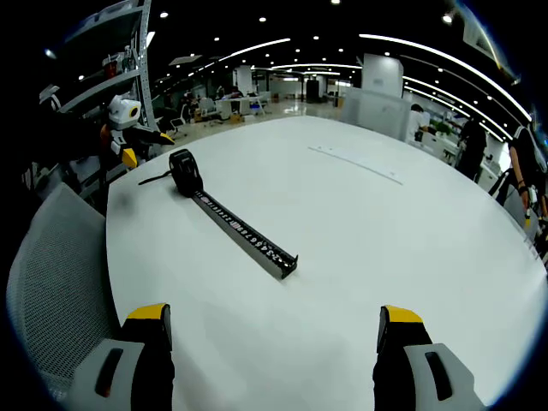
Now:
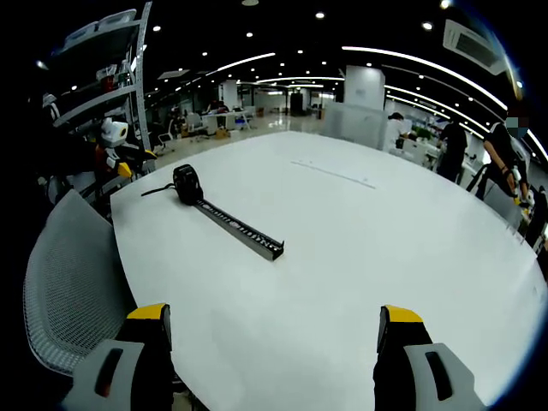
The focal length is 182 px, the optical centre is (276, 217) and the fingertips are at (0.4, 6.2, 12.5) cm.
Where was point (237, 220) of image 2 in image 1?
[239, 220]
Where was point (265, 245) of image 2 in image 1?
[271, 256]
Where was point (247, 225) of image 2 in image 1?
[251, 228]
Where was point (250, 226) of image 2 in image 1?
[255, 229]
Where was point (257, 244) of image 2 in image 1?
[261, 253]
